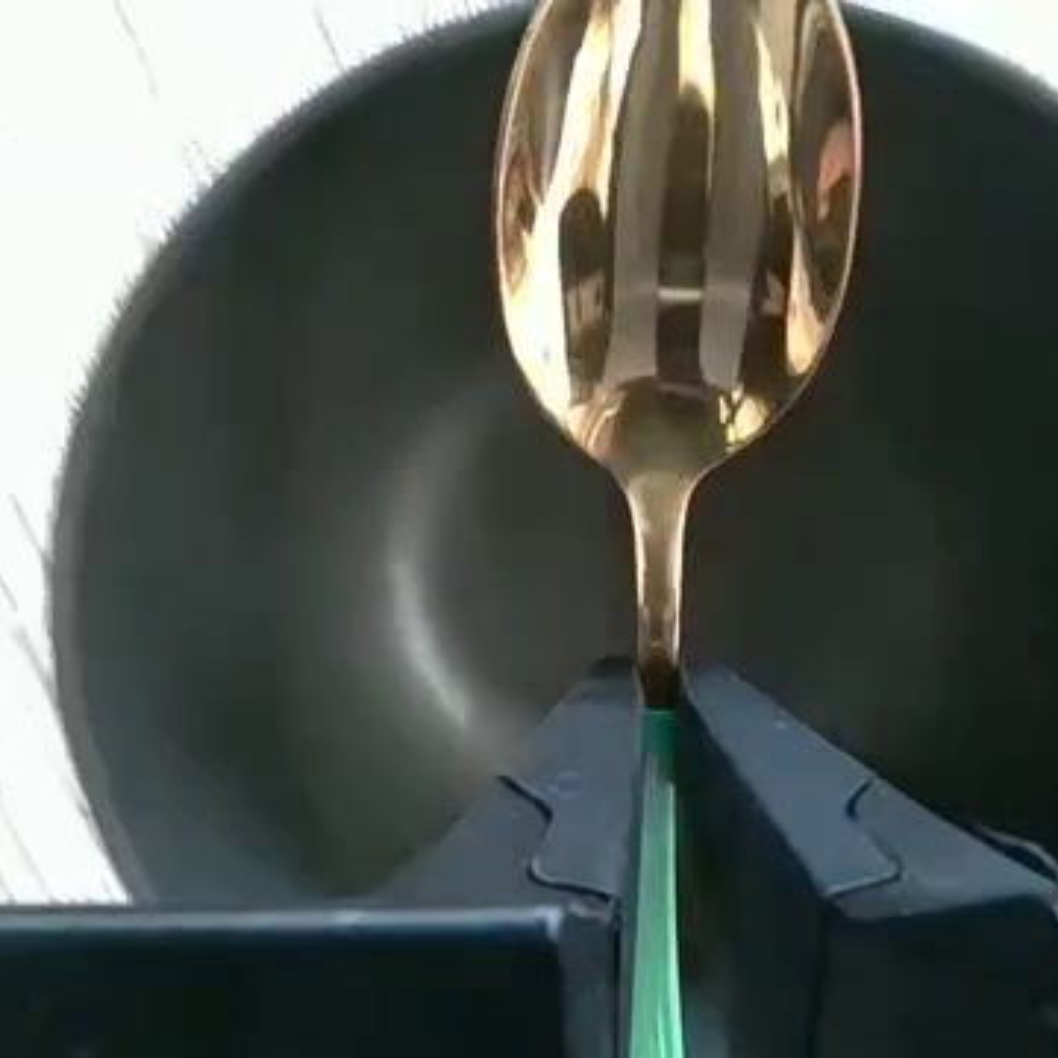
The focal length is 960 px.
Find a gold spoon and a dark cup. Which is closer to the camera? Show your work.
Gold spoon: at (680, 130), depth ≈ 9.1 cm
Dark cup: at (1006, 548), depth ≈ 15.1 cm
Compare the depths: 9.1 < 15.1
Closer: gold spoon
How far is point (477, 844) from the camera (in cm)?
6.4
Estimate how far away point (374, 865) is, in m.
0.15
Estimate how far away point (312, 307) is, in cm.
13.2
